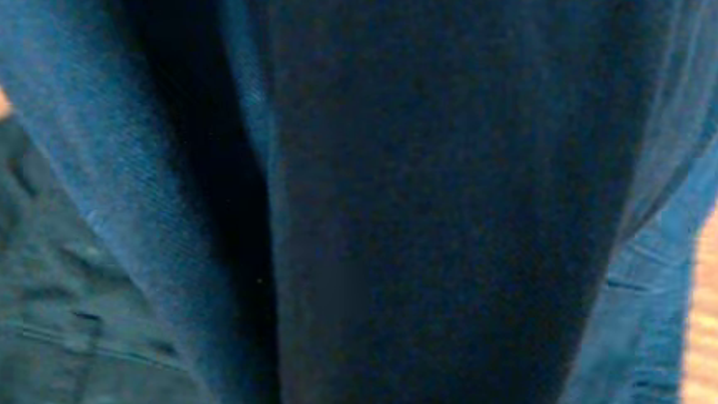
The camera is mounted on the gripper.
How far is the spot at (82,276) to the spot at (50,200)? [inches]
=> 1.7 in
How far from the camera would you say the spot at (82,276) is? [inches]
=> 9.7 in
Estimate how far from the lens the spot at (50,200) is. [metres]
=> 0.259 m
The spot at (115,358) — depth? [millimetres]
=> 235 mm
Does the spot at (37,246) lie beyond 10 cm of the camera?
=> yes
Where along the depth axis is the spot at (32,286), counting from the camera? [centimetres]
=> 25.1 cm
